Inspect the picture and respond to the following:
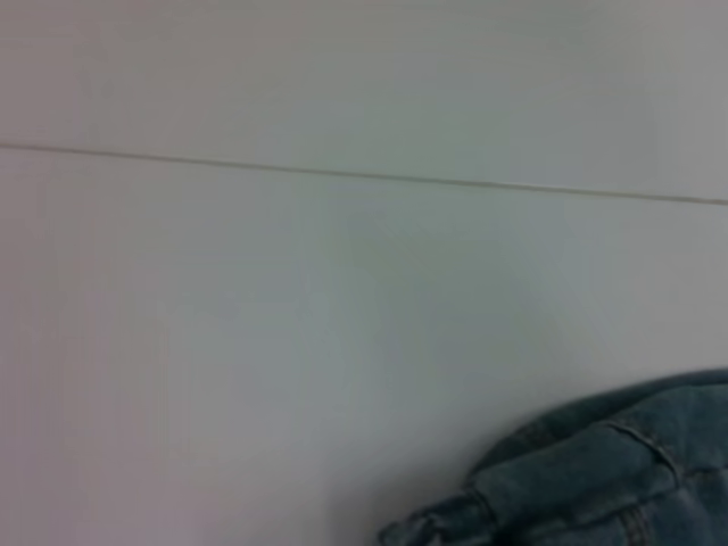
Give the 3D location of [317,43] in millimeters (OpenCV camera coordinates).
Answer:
(-24, -144, 429)

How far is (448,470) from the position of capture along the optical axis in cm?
27.5

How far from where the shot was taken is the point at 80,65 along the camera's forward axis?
35.3 cm

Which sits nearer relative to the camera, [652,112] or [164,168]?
[164,168]

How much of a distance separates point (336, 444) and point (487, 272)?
12.9cm

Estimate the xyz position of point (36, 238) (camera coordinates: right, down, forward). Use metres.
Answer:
(-0.130, -0.016, 0.284)

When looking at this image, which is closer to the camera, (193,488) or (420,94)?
(193,488)

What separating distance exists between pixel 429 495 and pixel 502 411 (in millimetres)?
54

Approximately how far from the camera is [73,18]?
1.229 feet

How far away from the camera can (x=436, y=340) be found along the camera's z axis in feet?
1.018

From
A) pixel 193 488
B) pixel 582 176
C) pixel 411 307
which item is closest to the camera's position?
pixel 193 488

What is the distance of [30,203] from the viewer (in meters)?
0.293

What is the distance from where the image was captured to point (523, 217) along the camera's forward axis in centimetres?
38.5

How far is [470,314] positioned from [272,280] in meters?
0.095

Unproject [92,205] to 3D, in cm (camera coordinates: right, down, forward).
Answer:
(-11.4, -3.1, 30.2)

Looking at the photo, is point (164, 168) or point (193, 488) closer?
point (193, 488)

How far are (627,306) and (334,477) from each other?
19.2 centimetres

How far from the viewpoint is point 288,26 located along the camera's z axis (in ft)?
1.412

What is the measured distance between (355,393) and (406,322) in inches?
1.83

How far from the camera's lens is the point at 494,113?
43.9cm

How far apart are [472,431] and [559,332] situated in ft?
0.257

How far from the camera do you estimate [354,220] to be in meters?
0.343

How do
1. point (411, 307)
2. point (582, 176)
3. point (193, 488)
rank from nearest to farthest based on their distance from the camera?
1. point (193, 488)
2. point (411, 307)
3. point (582, 176)
